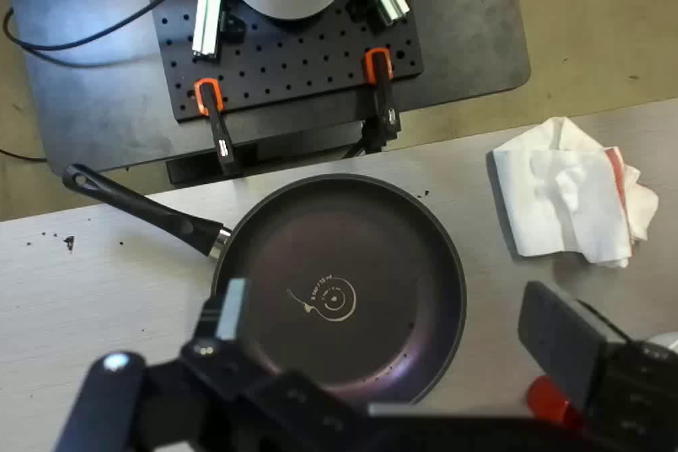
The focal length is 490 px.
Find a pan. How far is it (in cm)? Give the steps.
Position in the image: (342, 269)
Endpoints: (69, 167), (461, 332)
Apparent size = √((461 − 69)² + (332 − 167)²) = 425 px
True size ≈ 51.6 cm
Depth = focal length × true size ÷ apparent size = 490 × 51.6 ÷ 425 = 59.5 cm
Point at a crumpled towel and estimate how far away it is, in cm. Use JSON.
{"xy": [560, 195], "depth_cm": 66.5}
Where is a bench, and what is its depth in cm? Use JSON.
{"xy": [63, 295], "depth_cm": 64.9}
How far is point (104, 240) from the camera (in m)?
0.650
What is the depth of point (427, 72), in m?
0.617
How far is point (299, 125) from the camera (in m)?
0.614
